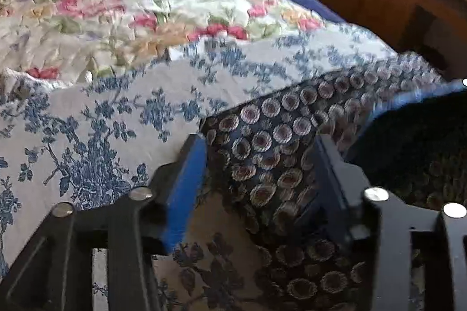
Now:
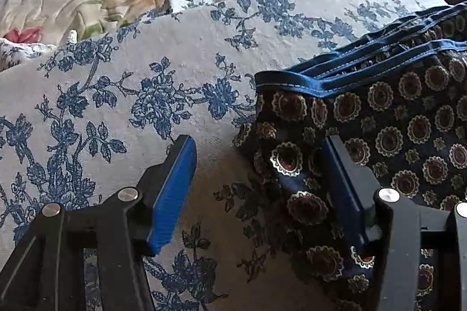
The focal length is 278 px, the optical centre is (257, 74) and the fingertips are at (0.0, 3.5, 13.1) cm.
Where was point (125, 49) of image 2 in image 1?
[136, 83]
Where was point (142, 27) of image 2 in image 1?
[147, 70]
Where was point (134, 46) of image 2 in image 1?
[142, 82]
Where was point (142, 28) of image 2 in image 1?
[148, 71]
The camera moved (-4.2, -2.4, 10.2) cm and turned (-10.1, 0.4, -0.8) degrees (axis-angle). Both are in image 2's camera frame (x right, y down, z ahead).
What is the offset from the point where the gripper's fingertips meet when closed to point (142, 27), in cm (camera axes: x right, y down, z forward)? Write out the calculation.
Match in image 1: (147, 70)
Lens distortion: small
Corrected for the turn = (147, 70) rotated by (10.1, -0.4, 0.8) degrees = (143, 19)
Shift in y = 19 - 27 = -8 px, too small to triangulate
Estimated depth: about 16.4 cm
Right of the camera: about -7.3 cm
Down from the camera: about -3.0 cm
From the fingertips = (right, down, depth) - fingertips = (-7.3, -3.0, 16.4) - (0.0, 3.5, 13.1) = (-7.3, -6.5, 3.3) cm
Between the fingers? no
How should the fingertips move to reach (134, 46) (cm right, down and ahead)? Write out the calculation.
Match in image 1: (142, 82)
Lens distortion: too large to triangulate
Estimated depth: about 15.5 cm
Right of the camera: about -7.4 cm
Down from the camera: about -1.7 cm
From the fingertips = (right, down, depth) - fingertips = (-7.4, -1.7, 15.5) - (0.0, 3.5, 13.1) = (-7.4, -5.2, 2.4) cm
Between the fingers? no
